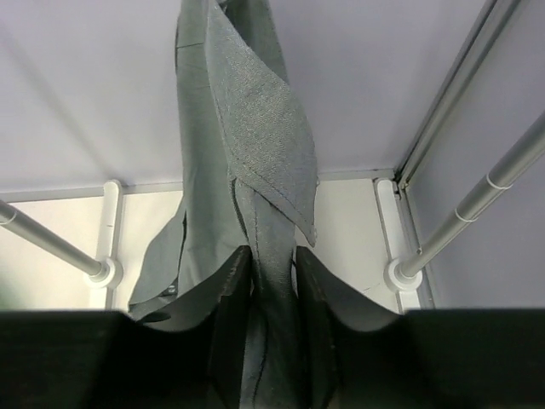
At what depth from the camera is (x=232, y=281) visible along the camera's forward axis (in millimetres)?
101

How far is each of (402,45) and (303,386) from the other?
43.2 cm

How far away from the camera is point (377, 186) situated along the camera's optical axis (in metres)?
0.63

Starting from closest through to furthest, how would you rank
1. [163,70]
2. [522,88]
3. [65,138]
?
[522,88] → [163,70] → [65,138]

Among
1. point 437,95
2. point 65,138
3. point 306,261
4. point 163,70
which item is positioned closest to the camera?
point 306,261

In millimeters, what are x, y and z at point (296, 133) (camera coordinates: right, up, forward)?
(9, 31, 139)

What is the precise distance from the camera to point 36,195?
2.220 feet

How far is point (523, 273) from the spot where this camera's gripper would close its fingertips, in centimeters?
37.5

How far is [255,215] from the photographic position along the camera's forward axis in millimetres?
128

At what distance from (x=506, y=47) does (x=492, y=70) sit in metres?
0.03

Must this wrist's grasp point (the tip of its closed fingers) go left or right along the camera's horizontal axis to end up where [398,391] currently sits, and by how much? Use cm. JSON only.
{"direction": "right", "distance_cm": 1.7}

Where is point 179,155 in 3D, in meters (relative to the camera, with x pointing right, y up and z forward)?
(-0.176, 0.096, 0.607)

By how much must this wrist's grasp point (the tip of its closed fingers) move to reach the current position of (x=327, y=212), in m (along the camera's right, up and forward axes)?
(0.099, 0.011, 0.484)

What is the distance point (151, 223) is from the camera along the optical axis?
2.088 ft

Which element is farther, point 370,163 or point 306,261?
point 370,163

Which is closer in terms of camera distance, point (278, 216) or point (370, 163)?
point (278, 216)

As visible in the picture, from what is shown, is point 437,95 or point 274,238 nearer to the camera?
point 274,238

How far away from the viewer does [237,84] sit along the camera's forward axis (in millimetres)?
132

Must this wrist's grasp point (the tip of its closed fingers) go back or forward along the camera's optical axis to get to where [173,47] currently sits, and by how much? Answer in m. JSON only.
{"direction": "forward", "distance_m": 0.257}

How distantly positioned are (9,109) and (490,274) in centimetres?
71.5

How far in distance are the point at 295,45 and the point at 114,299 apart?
493mm

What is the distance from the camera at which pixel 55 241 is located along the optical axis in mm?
435

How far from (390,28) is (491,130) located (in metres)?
0.18

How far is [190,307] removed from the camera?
0.08 metres

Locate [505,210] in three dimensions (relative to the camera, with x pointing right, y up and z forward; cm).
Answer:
(28.2, -0.2, 40.6)

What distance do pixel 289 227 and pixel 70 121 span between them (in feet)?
1.68

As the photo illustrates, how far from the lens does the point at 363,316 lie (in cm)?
7.1
